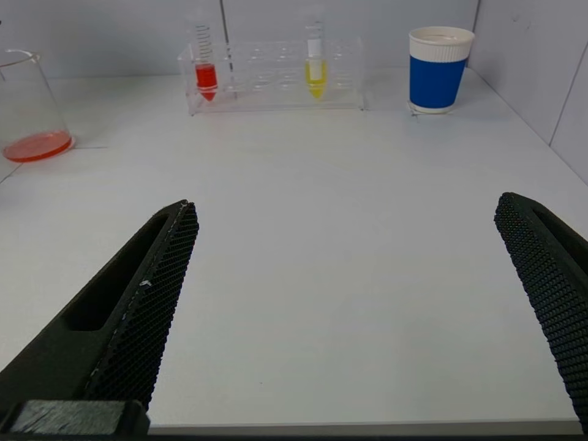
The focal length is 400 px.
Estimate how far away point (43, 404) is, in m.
0.06
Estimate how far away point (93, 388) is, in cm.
6.7
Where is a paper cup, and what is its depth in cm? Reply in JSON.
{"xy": [439, 48], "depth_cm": 45.8}
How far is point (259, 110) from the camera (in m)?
0.54
